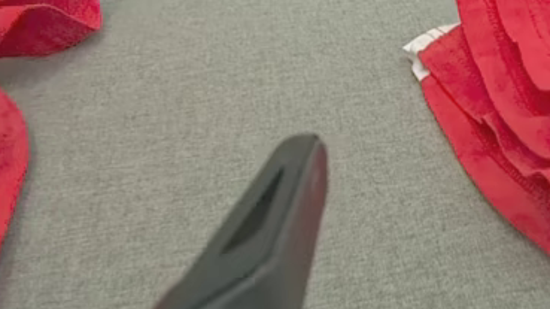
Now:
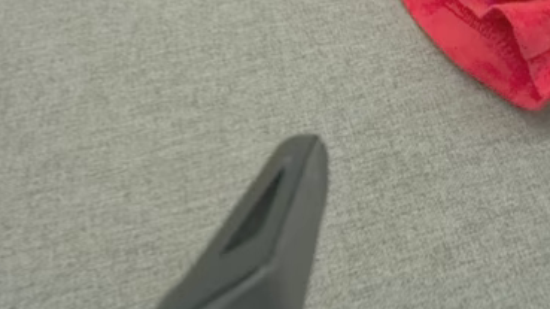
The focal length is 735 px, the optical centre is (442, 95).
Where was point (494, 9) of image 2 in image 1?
[538, 172]
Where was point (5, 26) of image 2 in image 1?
[96, 142]
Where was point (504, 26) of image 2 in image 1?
[546, 187]
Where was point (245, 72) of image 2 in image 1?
hidden
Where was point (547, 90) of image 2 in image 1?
out of view
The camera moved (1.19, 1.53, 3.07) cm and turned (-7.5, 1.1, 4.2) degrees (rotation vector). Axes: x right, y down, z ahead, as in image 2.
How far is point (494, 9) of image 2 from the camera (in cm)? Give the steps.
Same point in image 1: (538, 172)
Lens distortion: small
Without the rotation = (538, 172) rotated by (7.5, -1.1, -4.2) degrees = (525, 69)
Disparity in y = 69 - 9 = 60 px
Pixels from centre = 69 - 95 = -26 px
Depth = (focal length · move down - pixels from centre · move ahead) / disparity = (735 · 1.53 - (-26) · 3.07) / 60 = (1124.55 - (-79.82)) / 60 = 1204.37 / 60 = 20.1 cm
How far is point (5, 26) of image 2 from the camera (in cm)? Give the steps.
Same point in image 1: (96, 142)
Lens distortion: small
Without the rotation = (96, 142) rotated by (7.5, -1.1, -4.2) degrees = (80, 72)
Disparity in x = 80 - 5 = 75 px
Pixels from centre = 80 - 442 = -362 px
Depth = (focal length · move right - pixels from centre · move ahead) / disparity = (735 · 1.19 - (-362) · 3.07) / 75 = (874.65 - (-1111.34)) / 75 = 1985.99 / 75 = 26.5 cm
